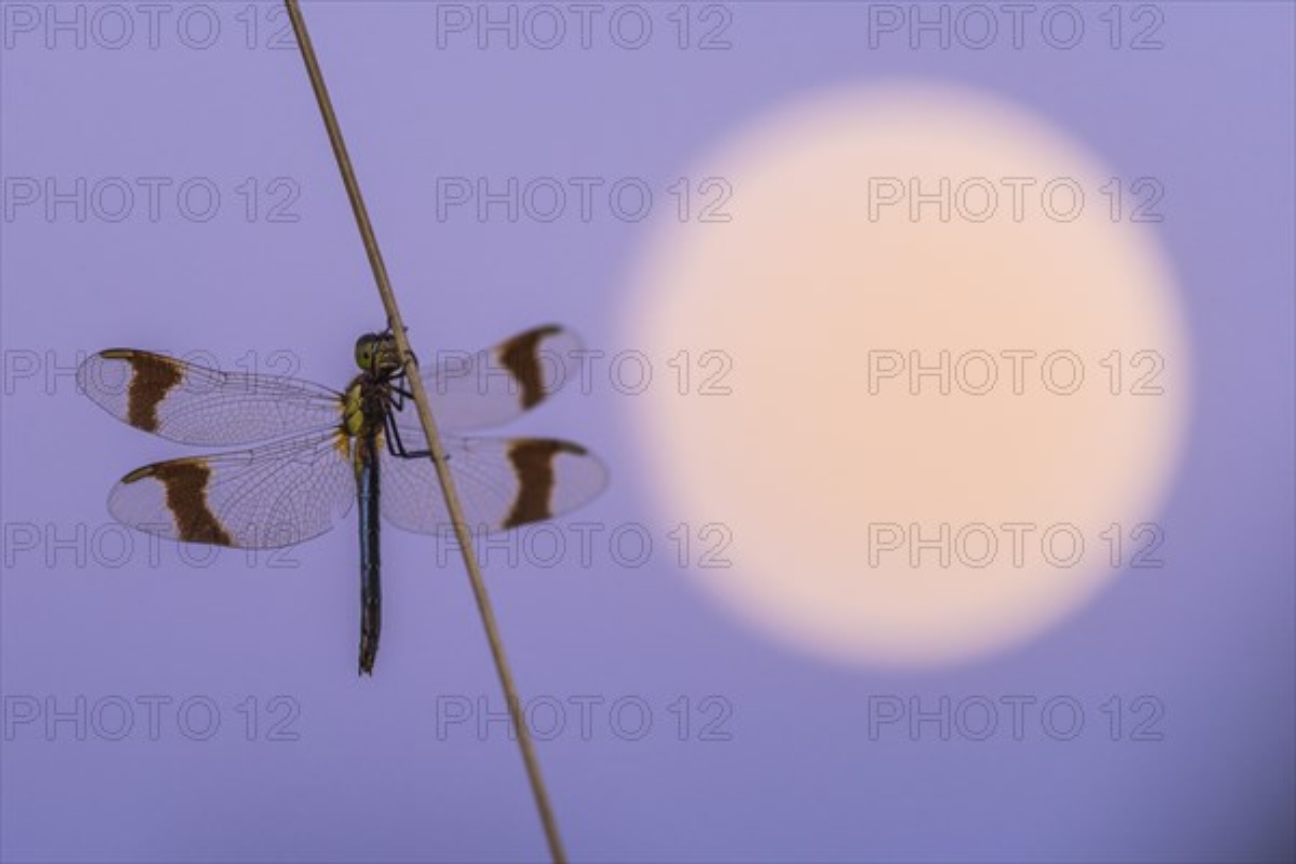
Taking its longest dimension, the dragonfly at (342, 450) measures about 4.6cm.
